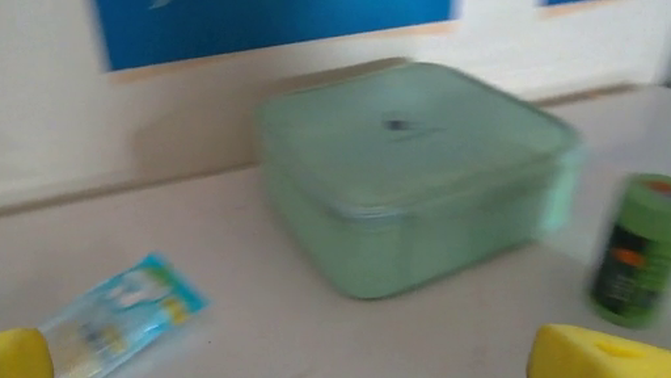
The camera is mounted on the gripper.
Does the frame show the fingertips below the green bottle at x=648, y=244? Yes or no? Yes
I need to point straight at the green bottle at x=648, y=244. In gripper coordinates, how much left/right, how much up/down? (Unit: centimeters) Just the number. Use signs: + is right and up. [+24.6, -12.8]
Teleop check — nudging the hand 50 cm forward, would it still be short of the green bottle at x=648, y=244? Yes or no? No
